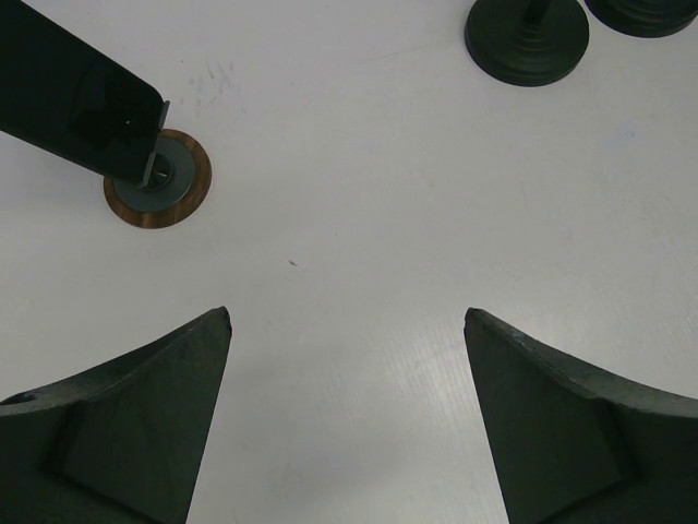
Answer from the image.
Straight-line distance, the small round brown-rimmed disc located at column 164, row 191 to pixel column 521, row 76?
13.0 inches

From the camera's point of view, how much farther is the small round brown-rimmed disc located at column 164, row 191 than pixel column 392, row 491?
2.2 inches

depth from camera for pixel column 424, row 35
16.1 inches

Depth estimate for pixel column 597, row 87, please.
15.3 inches

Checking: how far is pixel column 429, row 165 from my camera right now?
14.6 inches

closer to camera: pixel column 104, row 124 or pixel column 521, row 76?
pixel column 104, row 124

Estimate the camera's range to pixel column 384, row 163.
14.7 inches

